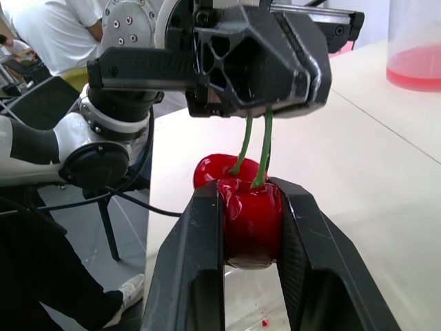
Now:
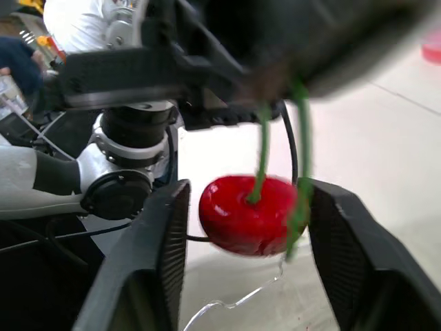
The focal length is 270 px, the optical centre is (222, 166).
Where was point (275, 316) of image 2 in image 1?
[234, 301]
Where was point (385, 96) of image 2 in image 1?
[352, 109]
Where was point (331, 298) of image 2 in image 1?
on the gripper
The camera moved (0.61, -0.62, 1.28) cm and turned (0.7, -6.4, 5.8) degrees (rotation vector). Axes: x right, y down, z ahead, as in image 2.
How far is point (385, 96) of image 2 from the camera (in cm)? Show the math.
Same point in image 1: (352, 109)
Lens distortion: small
Without the rotation = (352, 109) rotated by (-0.7, 6.4, -5.8) degrees = (384, 94)
Shift in y = 94 - 96 = -2 px, too small to triangulate
Estimated depth ≈ 44.6 cm
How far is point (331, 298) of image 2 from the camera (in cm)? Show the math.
Same point in image 1: it moves with the camera, so can't triangulate
Estimated depth ≈ 7.2 cm
